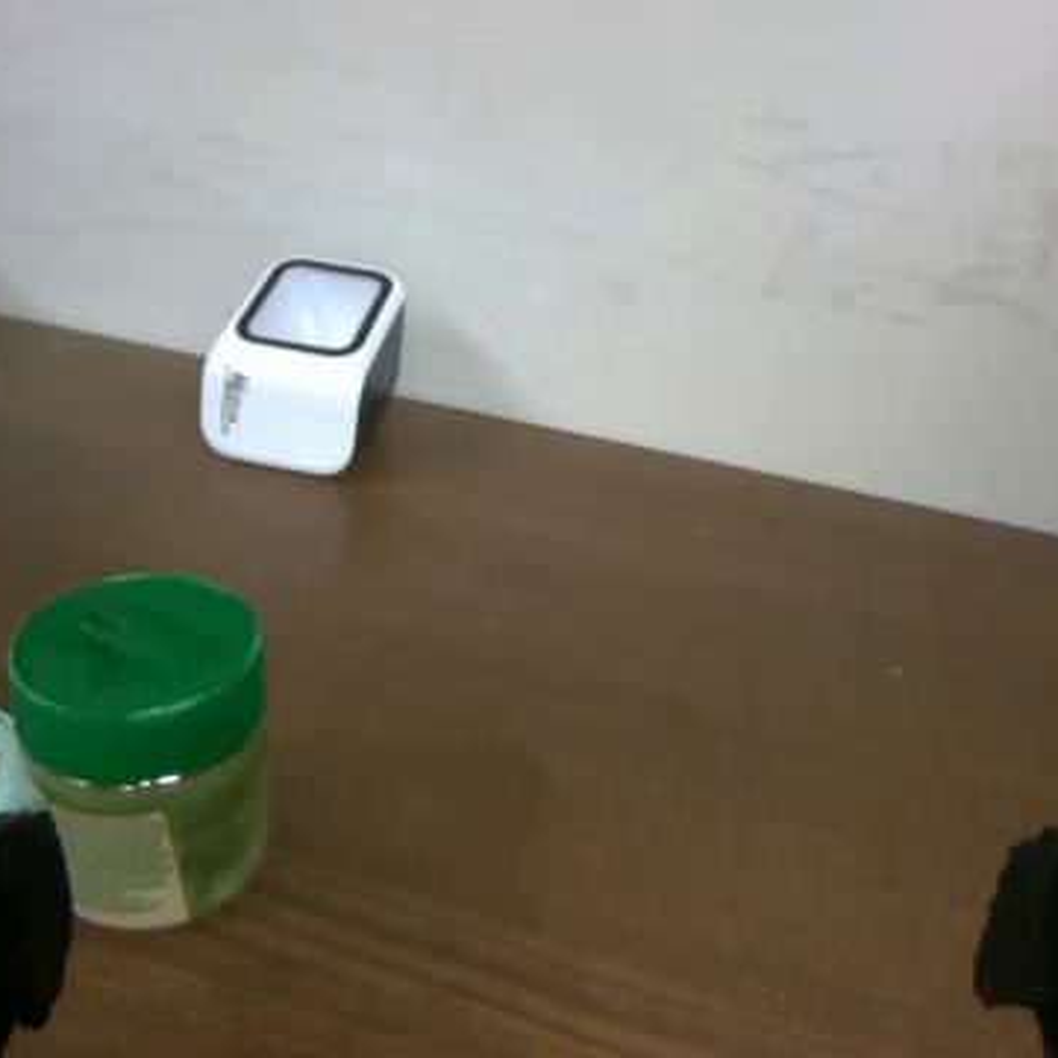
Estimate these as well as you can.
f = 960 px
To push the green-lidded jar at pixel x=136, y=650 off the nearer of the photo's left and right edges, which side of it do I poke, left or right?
right
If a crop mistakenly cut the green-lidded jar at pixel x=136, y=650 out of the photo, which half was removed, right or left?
left
